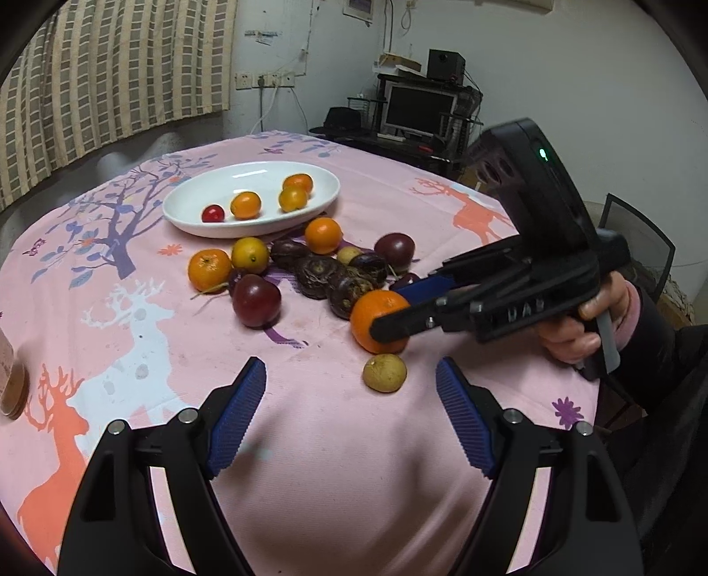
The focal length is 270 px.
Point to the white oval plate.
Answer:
[186, 222]

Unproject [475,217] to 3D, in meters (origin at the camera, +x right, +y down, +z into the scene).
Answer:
(0.199, -0.117, 0.388)

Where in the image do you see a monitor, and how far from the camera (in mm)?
(421, 106), 1269 mm

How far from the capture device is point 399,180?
1.532 ft

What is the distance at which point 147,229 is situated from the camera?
0.300m

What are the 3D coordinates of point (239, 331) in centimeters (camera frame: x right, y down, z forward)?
(-8.7, 3.1, 20.0)

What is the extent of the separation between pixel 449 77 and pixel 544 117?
0.563m

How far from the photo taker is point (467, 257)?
205mm

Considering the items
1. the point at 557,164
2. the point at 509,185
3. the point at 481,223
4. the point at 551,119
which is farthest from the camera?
the point at 551,119

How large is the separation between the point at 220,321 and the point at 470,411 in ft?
0.634

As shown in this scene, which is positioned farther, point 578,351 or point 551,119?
point 551,119

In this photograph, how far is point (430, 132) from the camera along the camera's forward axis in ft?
4.342

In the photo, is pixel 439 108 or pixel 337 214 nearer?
pixel 337 214

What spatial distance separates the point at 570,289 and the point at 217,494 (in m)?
0.218

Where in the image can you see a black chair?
[642, 248]

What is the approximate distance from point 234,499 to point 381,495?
82mm

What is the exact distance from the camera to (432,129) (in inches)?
51.23

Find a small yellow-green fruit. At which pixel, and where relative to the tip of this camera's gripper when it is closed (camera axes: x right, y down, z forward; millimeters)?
[385, 373], offset (22, 16, 32)

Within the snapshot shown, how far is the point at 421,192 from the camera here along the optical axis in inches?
17.12

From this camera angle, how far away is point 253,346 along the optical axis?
191mm

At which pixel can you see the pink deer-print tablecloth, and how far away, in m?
(336, 442), 0.143 m

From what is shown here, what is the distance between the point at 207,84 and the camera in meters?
0.729
